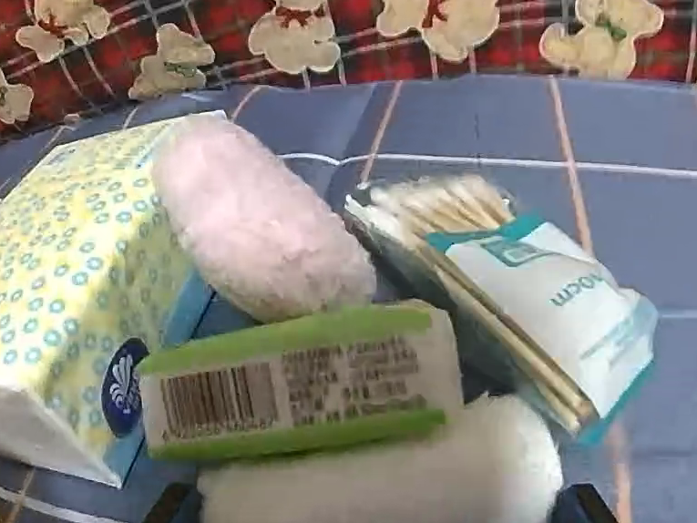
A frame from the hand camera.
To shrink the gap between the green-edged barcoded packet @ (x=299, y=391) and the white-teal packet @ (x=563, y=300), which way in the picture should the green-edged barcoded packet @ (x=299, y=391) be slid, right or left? right
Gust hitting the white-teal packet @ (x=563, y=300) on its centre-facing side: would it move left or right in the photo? right
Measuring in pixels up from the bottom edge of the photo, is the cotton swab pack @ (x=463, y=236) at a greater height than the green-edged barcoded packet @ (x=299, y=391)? yes
